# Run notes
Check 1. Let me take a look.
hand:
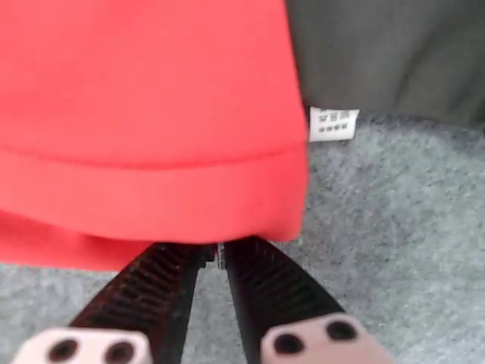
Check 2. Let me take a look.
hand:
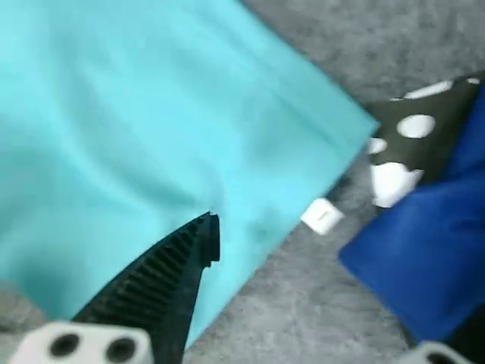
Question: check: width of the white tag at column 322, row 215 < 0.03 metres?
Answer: Yes.

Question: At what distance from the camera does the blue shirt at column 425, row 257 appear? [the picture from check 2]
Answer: 0.130 metres.

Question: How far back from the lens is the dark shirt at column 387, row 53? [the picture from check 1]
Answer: 0.099 metres.

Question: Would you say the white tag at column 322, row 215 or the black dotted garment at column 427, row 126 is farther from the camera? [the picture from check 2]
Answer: The white tag.

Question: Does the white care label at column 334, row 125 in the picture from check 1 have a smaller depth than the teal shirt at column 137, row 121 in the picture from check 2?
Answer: Yes.

